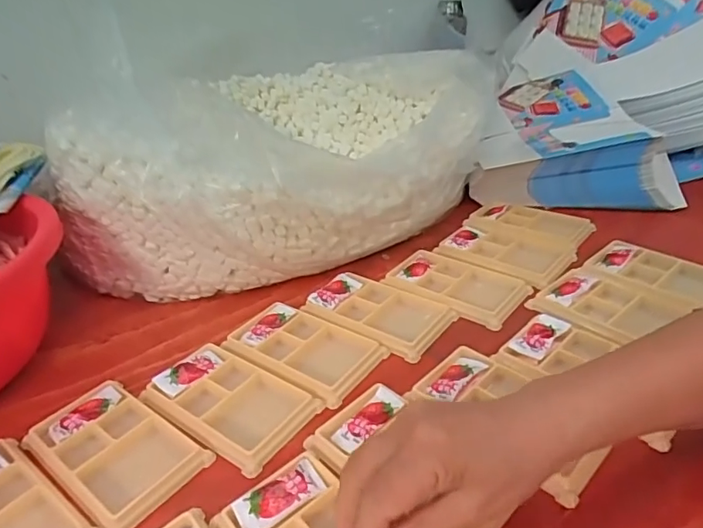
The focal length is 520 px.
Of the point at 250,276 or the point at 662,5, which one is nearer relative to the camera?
the point at 250,276

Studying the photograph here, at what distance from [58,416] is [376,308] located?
0.925 ft

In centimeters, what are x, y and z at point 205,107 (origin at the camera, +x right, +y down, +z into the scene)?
(-14.6, -15.6, 51.5)

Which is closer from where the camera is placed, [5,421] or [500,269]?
[5,421]

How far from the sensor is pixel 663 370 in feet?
0.931

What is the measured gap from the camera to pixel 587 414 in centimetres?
27.3

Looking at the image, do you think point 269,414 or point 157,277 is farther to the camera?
point 157,277

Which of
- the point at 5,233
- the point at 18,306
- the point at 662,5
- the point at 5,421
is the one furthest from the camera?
the point at 662,5

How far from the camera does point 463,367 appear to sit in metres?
0.418

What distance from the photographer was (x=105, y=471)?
367 mm

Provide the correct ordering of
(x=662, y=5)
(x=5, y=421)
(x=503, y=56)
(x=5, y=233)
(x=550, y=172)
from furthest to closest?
(x=503, y=56) → (x=662, y=5) → (x=550, y=172) → (x=5, y=233) → (x=5, y=421)

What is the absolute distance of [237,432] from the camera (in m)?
0.391

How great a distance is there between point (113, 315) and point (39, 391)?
0.103m

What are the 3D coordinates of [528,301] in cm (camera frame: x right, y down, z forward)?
(17.0, 3.6, 49.5)

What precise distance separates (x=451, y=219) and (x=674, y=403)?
0.393 metres

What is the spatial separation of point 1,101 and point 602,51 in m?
0.929

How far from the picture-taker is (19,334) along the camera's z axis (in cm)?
45.4

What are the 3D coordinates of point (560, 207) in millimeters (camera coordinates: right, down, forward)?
(266, -72, 655)

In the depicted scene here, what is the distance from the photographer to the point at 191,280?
0.530m

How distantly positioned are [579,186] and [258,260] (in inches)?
16.20

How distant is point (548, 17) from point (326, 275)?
69.5 centimetres

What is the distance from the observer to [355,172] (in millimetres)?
518

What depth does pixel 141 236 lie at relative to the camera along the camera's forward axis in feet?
1.688
